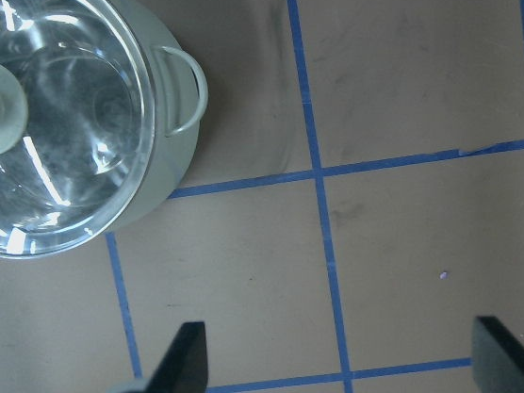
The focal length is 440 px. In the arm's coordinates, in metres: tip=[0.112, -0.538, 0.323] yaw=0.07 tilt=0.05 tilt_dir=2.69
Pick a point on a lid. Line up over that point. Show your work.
Lid: pixel (76, 95)
Going straight down, the gripper lands at: (329, 200)
Offset right in the image ≈ -0.252 m
Offset up in the image ≈ 0.116 m
Image right, in the arm's axes = (cos(yaw), sin(yaw)) = (cos(0.07), sin(0.07)) = (0.998, 0.070)
Image up, in the arm's axes = (-sin(yaw), cos(yaw)) = (-0.070, 0.998)
Move = offset right · image right + offset up · image up = -0.252 · (0.998, 0.070) + 0.116 · (-0.070, 0.998) = (-0.260, 0.098) m
New position = tip + move = (0.112, -0.538) + (-0.260, 0.098) = (-0.148, -0.440) m
Length of the move = √((-0.260)² + 0.098²) = 0.278 m
Already lined up (within 0.02 m)? 0.278 ≥ 0.02, so no
